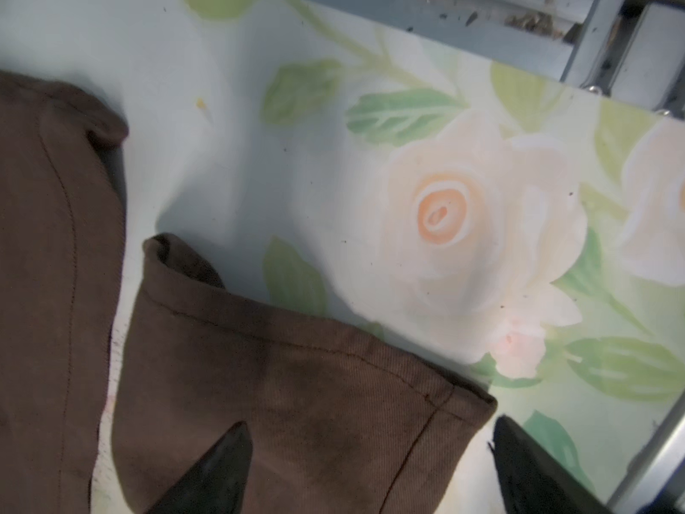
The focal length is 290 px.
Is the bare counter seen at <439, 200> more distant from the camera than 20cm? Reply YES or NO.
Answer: NO
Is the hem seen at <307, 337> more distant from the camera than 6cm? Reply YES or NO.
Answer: YES
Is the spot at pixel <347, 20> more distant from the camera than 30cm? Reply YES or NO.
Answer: NO
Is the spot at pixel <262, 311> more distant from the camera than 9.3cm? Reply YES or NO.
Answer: YES
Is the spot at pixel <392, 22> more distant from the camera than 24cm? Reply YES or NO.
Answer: NO
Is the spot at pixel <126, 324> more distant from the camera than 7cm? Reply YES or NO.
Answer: YES
